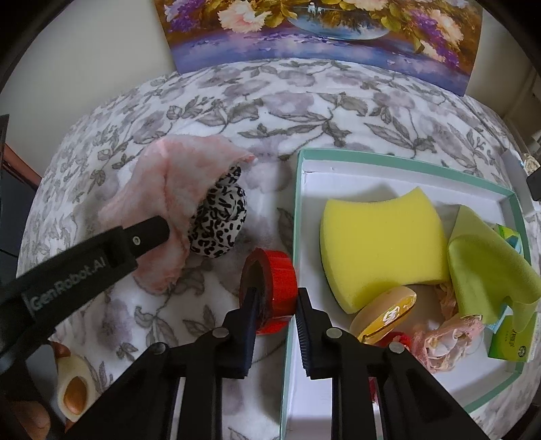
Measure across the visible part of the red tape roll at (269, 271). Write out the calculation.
Actual size ≈ 5.1 cm
Edges: (262, 334), (273, 250)
Size in the image = sqrt((273 - 262)^2 + (334 - 250)^2) = 85 px
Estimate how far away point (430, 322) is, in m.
0.126
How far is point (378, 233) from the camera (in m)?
0.124
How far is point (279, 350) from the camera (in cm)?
13.9
